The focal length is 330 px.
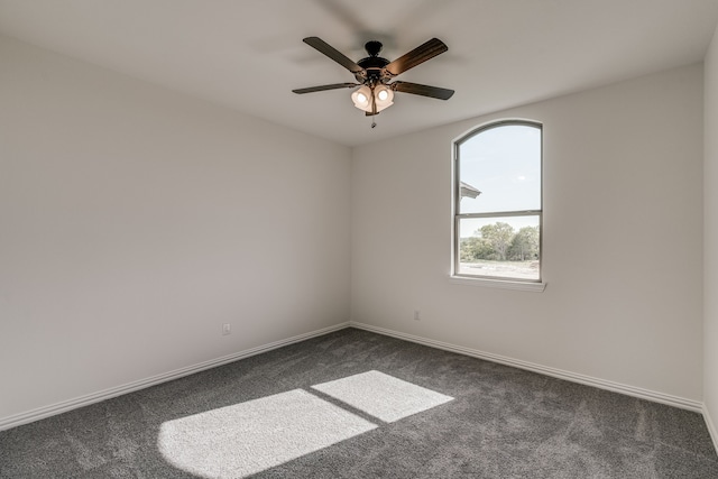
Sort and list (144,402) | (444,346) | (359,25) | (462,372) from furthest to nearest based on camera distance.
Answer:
(444,346)
(462,372)
(144,402)
(359,25)

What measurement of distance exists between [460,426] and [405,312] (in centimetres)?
199

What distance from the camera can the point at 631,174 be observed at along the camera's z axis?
8.97 feet

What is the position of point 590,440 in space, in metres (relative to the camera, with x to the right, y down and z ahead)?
(1.49, 1.29, 2.12)

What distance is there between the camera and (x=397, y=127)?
3.94 meters

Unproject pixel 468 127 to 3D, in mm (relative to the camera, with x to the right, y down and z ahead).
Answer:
(1227, -1259, 3684)

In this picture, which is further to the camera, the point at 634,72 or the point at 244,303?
the point at 244,303

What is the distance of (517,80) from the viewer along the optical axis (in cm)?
279

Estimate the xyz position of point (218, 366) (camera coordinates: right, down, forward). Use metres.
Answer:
(-1.42, 1.28, 3.32)

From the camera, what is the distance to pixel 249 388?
9.30 ft

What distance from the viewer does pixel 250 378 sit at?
9.95ft

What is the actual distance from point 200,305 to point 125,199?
3.82 feet

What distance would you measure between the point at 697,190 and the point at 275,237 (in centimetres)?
382

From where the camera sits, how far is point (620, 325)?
2.78 metres

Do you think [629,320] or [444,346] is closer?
[629,320]

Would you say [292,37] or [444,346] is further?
[444,346]

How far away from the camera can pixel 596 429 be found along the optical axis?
2.24m

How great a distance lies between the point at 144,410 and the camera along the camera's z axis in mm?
2463

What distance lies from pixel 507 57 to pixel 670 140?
1464 millimetres

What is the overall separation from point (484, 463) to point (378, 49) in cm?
267

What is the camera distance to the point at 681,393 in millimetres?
2529

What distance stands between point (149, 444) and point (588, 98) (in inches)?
170

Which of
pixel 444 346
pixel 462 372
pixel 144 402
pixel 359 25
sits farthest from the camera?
pixel 444 346
